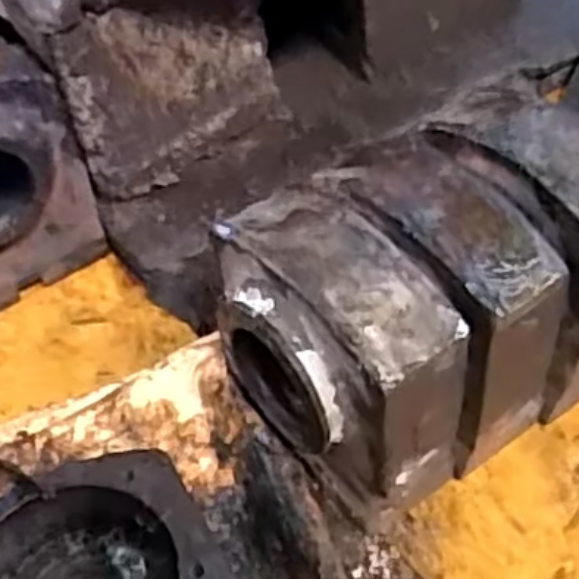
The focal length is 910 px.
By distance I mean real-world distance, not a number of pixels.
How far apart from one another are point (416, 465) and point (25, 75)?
0.37 m

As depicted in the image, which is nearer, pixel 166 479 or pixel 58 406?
pixel 166 479

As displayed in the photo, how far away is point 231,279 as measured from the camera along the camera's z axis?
1.734ft

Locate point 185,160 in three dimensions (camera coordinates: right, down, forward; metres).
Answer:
(-0.086, -0.105, 0.770)

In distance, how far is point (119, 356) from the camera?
2.211ft

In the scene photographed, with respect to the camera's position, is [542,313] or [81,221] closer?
[542,313]

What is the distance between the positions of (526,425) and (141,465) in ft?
0.86

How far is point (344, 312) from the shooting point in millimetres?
465

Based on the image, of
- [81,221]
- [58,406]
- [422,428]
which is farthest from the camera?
[81,221]

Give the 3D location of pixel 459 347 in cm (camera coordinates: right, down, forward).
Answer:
(8.8, 3.1, 47.2)

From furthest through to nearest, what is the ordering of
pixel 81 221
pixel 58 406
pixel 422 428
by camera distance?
pixel 81 221 > pixel 58 406 > pixel 422 428

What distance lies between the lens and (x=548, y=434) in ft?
2.00

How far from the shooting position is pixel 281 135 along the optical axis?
0.80m

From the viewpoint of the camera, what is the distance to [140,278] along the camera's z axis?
0.72m

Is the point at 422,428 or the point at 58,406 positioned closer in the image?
the point at 422,428

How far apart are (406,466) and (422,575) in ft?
0.27

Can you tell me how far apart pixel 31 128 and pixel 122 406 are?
0.20 metres

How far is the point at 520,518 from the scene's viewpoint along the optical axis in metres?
0.57

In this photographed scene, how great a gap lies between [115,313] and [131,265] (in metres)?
0.04

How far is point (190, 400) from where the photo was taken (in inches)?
23.58

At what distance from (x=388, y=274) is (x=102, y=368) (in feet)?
0.90

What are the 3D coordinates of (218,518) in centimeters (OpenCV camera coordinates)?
(-4.5, 14.5, 56.6)

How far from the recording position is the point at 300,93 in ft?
2.81
